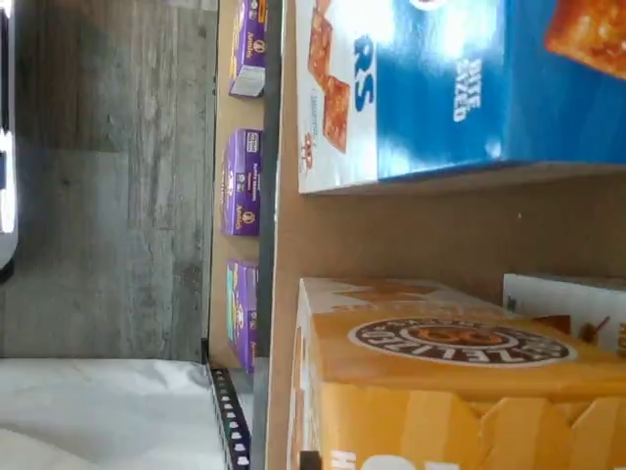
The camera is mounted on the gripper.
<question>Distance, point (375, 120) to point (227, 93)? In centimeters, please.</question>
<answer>80.5</answer>
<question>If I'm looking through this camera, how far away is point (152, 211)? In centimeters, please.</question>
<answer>100.4</answer>
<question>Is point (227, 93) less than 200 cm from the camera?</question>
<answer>yes</answer>
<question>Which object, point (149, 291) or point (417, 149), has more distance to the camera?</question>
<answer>point (149, 291)</answer>
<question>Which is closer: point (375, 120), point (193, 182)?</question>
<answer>point (375, 120)</answer>
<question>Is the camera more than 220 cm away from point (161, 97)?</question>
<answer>no</answer>
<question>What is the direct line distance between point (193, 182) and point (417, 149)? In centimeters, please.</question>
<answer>89.6</answer>
